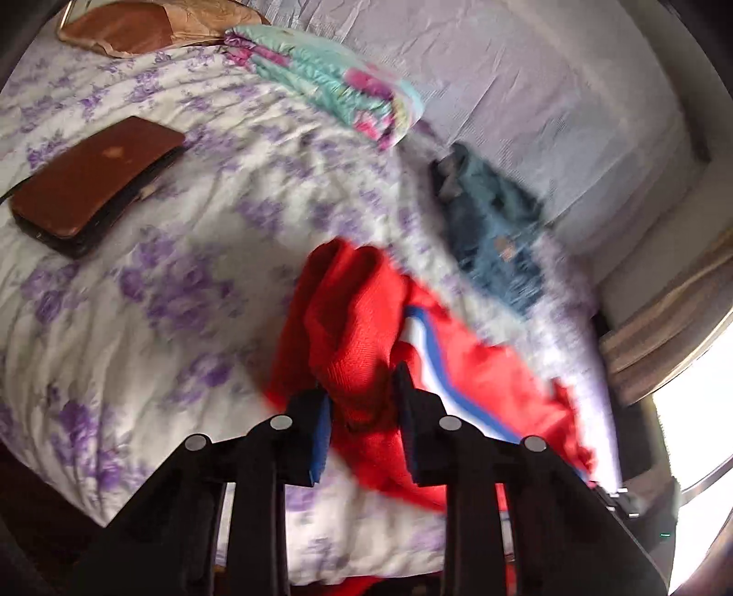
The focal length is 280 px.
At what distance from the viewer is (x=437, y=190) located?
0.534 m

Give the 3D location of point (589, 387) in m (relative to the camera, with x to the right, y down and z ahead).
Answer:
(0.735, 0.279, 0.669)

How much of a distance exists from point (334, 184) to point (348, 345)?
222mm

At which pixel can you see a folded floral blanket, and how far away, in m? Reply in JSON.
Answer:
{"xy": [339, 87], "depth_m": 0.403}

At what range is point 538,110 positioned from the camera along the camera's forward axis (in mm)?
614

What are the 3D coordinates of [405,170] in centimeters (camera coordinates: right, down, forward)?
(8.3, -25.9, 51.4)

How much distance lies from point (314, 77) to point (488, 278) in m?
0.470

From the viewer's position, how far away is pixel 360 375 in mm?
120

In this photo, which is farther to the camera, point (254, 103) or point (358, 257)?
point (254, 103)

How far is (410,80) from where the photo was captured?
0.661 m

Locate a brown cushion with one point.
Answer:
(137, 27)

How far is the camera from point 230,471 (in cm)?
6.3

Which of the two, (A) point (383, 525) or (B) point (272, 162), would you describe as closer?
(A) point (383, 525)

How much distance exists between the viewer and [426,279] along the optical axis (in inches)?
12.68

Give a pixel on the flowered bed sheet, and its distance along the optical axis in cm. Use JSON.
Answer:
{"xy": [183, 284], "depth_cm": 12.9}

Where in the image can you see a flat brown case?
(92, 183)

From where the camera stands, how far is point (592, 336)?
804 mm

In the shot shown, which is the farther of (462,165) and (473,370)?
(462,165)

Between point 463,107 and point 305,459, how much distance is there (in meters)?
0.962

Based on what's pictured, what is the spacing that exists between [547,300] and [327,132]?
0.760 metres

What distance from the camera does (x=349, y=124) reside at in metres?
0.431

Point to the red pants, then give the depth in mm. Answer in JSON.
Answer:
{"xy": [358, 321], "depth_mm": 129}
